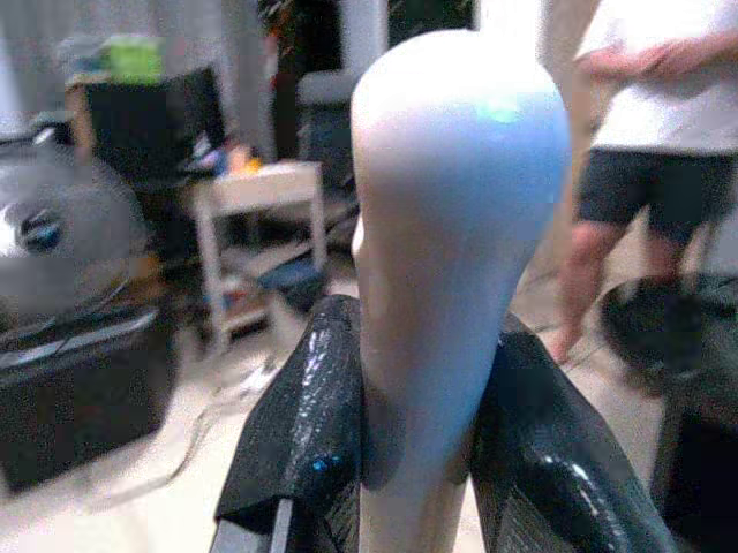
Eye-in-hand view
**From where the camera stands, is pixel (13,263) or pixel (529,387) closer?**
pixel (529,387)

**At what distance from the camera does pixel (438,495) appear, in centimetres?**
8.0

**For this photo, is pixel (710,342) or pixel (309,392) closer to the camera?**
pixel (309,392)

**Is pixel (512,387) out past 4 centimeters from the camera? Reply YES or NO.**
YES

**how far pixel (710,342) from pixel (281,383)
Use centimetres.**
109.4

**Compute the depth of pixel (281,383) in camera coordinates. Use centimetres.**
6.5

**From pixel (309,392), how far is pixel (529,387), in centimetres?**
3.1

